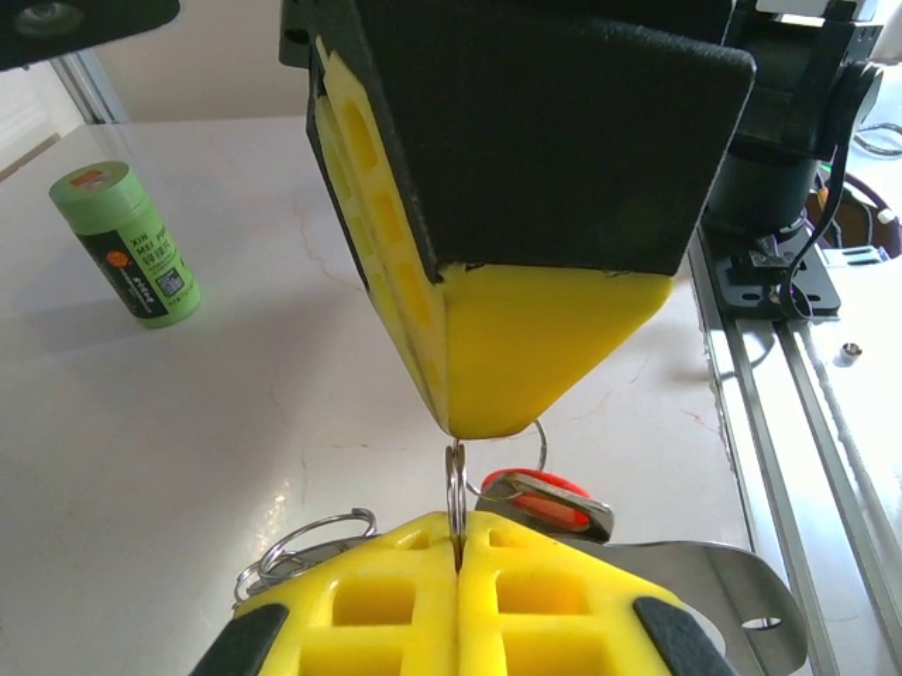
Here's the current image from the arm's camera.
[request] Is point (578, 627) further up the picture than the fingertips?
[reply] No.
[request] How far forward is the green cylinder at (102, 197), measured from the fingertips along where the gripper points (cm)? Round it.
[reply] The forward offset of the green cylinder at (102, 197) from the gripper's fingertips along the gripper's axis is 26 centimetres.
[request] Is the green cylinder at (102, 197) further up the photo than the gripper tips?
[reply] Yes.
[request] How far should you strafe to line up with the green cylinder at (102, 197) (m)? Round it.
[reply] Taken left-right from the claw, the green cylinder at (102, 197) is located 0.21 metres left.
